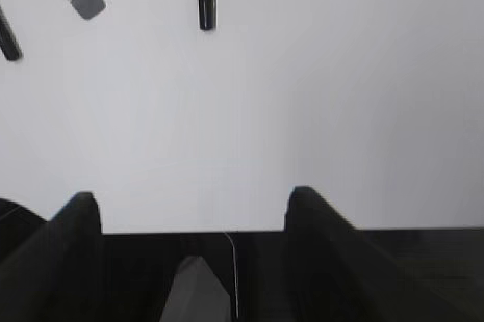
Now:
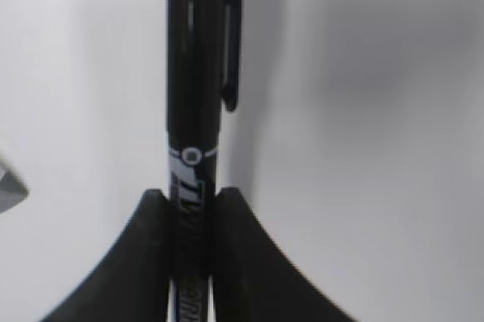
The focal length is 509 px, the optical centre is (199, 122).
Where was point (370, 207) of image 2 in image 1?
[305, 12]
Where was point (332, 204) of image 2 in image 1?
[283, 10]
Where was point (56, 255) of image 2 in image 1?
[116, 53]
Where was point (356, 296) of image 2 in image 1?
[305, 86]
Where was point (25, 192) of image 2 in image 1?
[104, 5]
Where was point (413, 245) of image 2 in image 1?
[337, 41]
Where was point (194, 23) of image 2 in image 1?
out of view
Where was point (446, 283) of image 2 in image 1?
[364, 73]
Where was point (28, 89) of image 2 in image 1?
out of view
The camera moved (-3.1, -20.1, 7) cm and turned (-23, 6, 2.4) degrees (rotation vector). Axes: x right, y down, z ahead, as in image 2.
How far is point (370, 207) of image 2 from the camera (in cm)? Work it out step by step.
In image 1: (305, 12)
Lens distortion: small
With the camera's turn undone = (305, 12) rotated by (23, -6, -2.4) degrees = (254, -237)
Shift in y = -237 - 207 = -444 px
Pixels from centre = -237 - 122 = -359 px
Depth = (focal length * move down - pixels from centre * move ahead) / shift = (509 * (-20.1) - (-359) * 7) / (-444) = (-10230.9 - (-2513)) / (-444) = -7717.9 / (-444) = 17.4 cm
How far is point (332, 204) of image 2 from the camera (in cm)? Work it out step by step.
In image 1: (283, 10)
Lens distortion: small
With the camera's turn undone = (283, 10) rotated by (23, -6, -2.4) degrees = (229, -240)
Shift in y = -240 - 204 = -444 px
Pixels from centre = -240 - 122 = -362 px
Depth = (focal length * move down - pixels from centre * move ahead) / shift = (509 * (-20.1) - (-362) * 7) / (-444) = (-10230.9 - (-2534)) / (-444) = -7696.9 / (-444) = 17.3 cm
